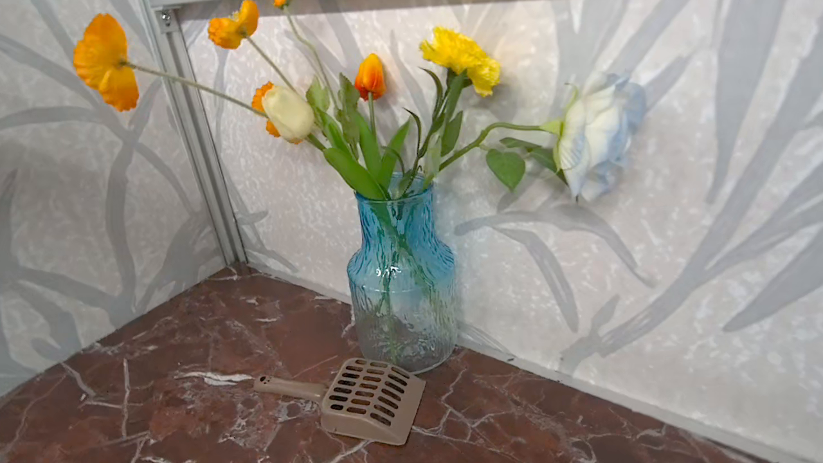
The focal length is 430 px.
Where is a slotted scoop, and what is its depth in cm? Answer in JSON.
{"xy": [370, 399], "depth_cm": 44.8}
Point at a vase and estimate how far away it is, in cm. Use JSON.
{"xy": [400, 270], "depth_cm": 46.9}
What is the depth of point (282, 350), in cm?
55.8
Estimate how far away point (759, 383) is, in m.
0.399
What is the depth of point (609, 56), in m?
0.358
